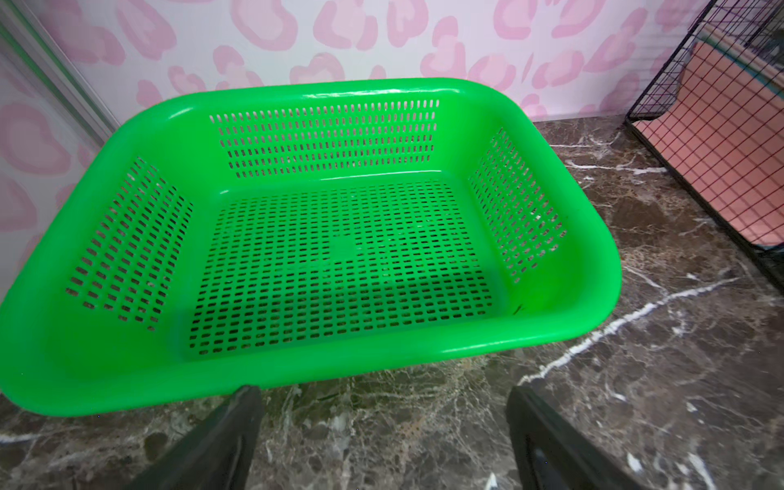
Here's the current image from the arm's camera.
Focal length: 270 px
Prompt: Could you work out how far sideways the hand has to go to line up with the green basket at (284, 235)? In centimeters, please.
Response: left by 11 cm

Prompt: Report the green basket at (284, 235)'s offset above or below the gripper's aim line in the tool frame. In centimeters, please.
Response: down by 4 cm

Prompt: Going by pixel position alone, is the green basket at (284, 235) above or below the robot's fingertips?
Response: above

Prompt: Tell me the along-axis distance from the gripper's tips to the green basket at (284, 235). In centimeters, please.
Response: about 21 cm

